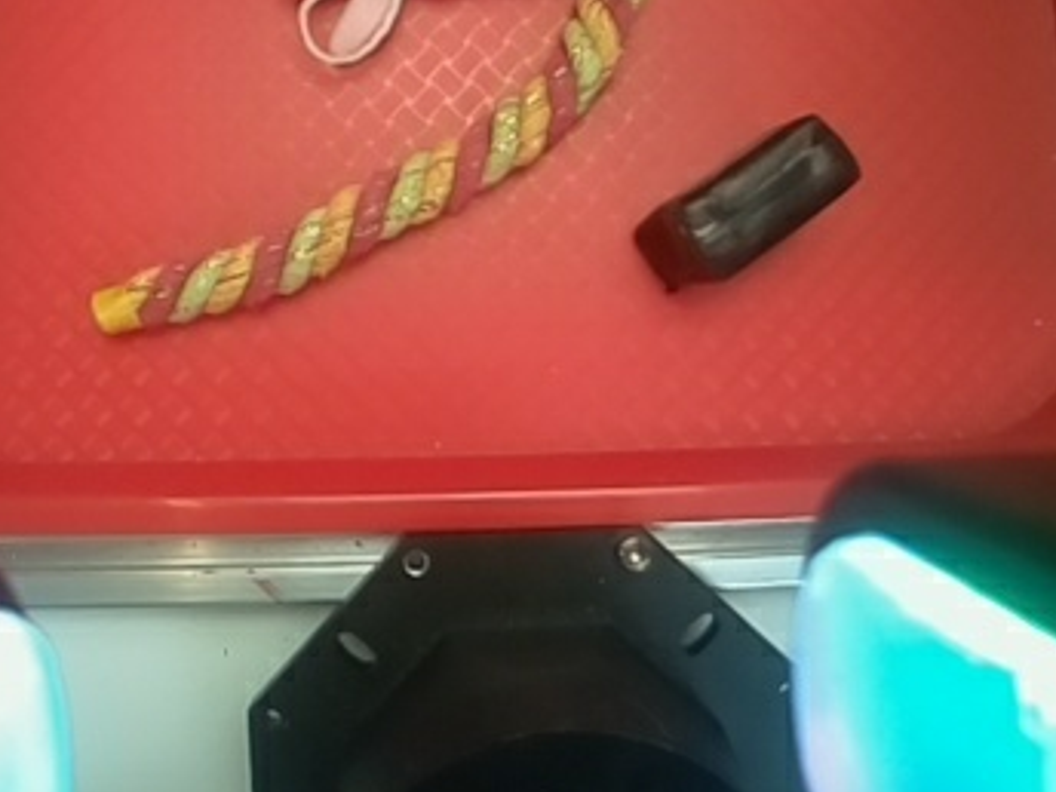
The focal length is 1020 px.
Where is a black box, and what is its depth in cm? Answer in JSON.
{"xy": [747, 201], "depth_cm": 25.5}
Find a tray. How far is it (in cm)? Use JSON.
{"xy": [59, 115], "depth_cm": 29.6}
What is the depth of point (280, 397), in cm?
29.0
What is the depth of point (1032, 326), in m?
0.293
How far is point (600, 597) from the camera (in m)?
0.274
